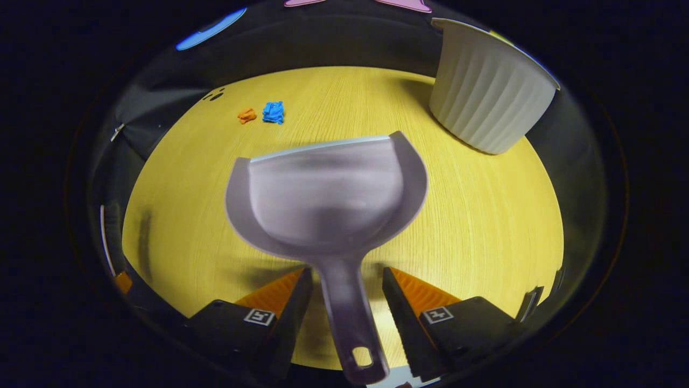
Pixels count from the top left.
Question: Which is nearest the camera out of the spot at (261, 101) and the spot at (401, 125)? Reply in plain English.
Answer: In the comparison between the spot at (261, 101) and the spot at (401, 125), the closer to the camera is the spot at (401, 125).

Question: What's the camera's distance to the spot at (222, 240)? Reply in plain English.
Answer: The z-distance from the camera to the spot at (222, 240) is 6.0 inches.

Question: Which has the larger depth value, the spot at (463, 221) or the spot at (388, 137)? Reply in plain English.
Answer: As for the spot at (463, 221) and the spot at (388, 137), the farther away is the spot at (388, 137).

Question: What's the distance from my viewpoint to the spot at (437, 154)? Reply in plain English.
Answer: The distance from the camera to the spot at (437, 154) is 7.8 inches.

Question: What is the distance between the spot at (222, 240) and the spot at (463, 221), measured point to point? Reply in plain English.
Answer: The spot at (222, 240) and the spot at (463, 221) sit about 10.7 inches from each other.

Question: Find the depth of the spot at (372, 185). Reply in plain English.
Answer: Measured from the camera, the spot at (372, 185) is 6.8 inches away.

